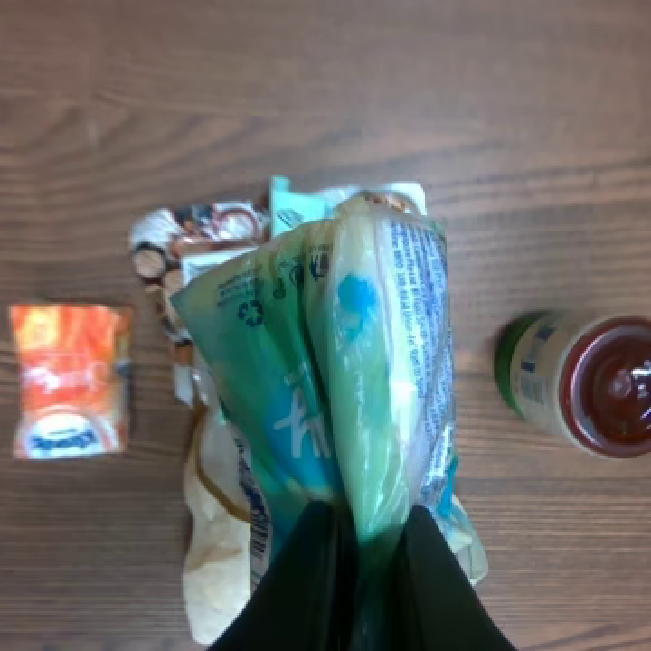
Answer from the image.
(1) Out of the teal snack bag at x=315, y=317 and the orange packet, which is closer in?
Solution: the teal snack bag
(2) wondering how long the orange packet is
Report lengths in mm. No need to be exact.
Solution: 73 millimetres
